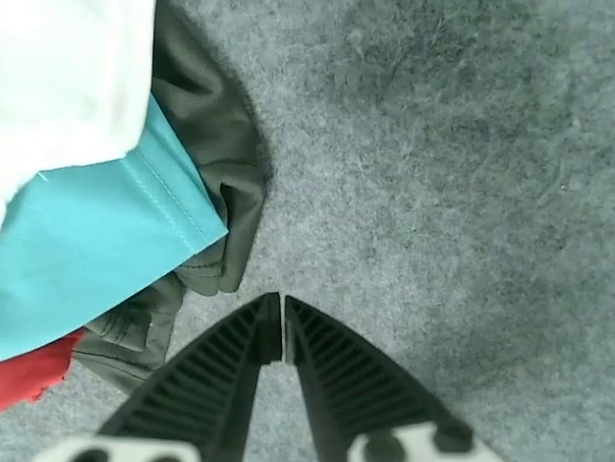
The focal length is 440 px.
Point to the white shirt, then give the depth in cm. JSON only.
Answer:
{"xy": [63, 82], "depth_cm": 15.8}

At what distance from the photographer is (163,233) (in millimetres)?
172

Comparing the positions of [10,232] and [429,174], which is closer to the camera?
[10,232]

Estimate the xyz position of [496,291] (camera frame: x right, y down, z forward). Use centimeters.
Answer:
(9.8, 3.1, 23.1)

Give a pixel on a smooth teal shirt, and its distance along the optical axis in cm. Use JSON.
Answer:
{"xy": [83, 249], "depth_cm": 16.4}

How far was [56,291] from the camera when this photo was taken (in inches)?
6.44

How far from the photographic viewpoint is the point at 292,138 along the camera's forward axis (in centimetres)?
21.3

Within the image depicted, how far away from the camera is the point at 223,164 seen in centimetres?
18.6

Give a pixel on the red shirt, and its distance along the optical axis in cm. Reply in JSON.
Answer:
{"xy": [28, 377], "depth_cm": 17.1}

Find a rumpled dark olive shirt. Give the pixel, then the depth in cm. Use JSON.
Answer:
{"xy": [215, 160], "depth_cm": 18.5}

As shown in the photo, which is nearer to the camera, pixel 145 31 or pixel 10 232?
pixel 10 232

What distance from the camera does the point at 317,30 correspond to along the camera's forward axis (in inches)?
7.91

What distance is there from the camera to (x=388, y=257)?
0.747 feet

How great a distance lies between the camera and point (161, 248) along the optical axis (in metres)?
0.17

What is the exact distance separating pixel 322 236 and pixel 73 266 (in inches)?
4.45

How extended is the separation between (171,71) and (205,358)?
13.8cm

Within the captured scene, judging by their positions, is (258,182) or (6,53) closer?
(6,53)

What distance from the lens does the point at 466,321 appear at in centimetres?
23.6

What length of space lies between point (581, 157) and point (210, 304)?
198 mm

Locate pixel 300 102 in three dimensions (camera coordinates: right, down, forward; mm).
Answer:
(-3, -60, 209)

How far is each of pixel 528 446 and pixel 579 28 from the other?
0.724 feet
